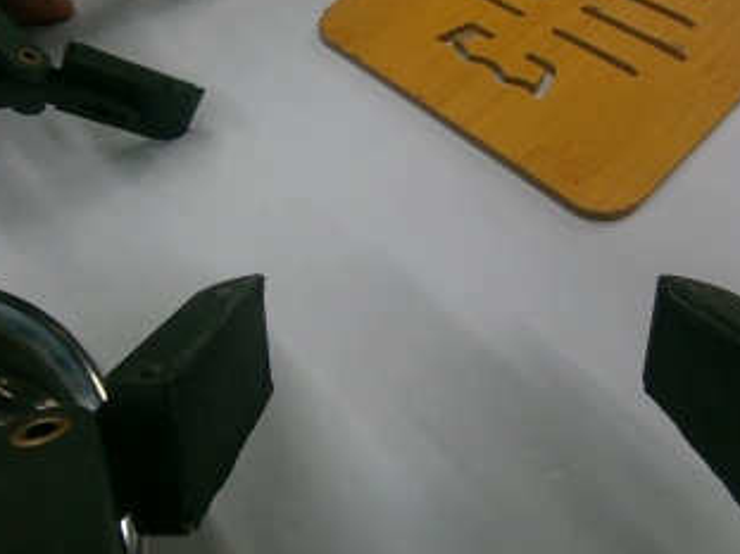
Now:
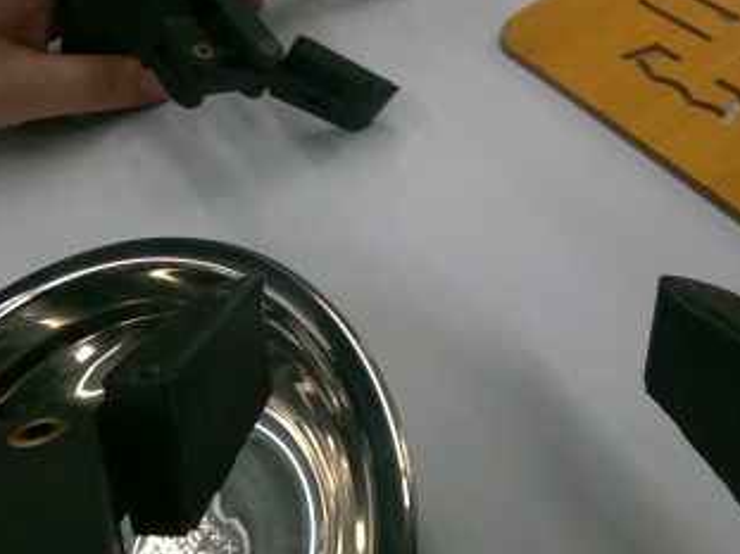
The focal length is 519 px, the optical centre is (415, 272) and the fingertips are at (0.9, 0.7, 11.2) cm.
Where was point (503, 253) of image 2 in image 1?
[322, 254]
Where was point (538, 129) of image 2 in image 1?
[357, 120]
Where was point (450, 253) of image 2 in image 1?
[268, 260]
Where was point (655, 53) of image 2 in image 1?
[469, 32]
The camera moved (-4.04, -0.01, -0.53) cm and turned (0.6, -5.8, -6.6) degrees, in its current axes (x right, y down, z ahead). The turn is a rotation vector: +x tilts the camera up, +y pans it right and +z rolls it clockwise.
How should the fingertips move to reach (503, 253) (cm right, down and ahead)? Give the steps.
In image 1: (322, 254)
Lens distortion: small
With the camera's turn undone = (322, 254) rotated by (-0.6, 5.8, 6.6) degrees = (378, 252)
Parallax in x = 378 - 503 = -125 px
Pixels from centre = 378 - 415 = -37 px
Depth = (focal length * move right - pixels from centre * move ahead) / parallax = (519 * (-4.04) - (-37) * (-0.53)) / (-125) = (-2096.76 - 19.61) / (-125) = -2116.37 / (-125) = 16.9 cm
Right of the camera = (x - centre x) * depth / focal length = (503 - 415) * 16.9 / 519 = 2.9 cm
Down from the camera = (y - centre y) * depth / focal length = (253 - 272) * 16.9 / 519 = -0.6 cm
From the fingertips = (right, down, depth) - fingertips = (2.9, -0.6, 16.9) - (0.9, 0.7, 11.2) = (2.0, -1.3, 5.7) cm
Between the fingers? no
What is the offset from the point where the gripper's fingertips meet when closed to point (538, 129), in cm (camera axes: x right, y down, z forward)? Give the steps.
In image 1: (357, 120)
Lens distortion: small
With the camera's turn undone = (357, 120) rotated by (-0.6, 5.8, 6.6) degrees = (427, 124)
Parallax in x = 427 - 538 = -111 px
Pixels from centre = 427 - 415 = 12 px
Depth = (focal length * move right - pixels from centre * move ahead) / parallax = (519 * (-4.04) - 12 * (-0.53)) / (-111) = (-2096.76 - (-6.36)) / (-111) = -2090.4 / (-111) = 18.8 cm
Right of the camera = (x - centre x) * depth / focal length = (538 - 415) * 18.8 / 519 = 4.5 cm
Down from the camera = (y - centre y) * depth / focal length = (129 - 272) * 18.8 / 519 = -5.2 cm
From the fingertips = (right, down, depth) - fingertips = (4.5, -5.2, 18.8) - (0.9, 0.7, 11.2) = (3.6, -5.9, 7.6) cm
Between the fingers? no
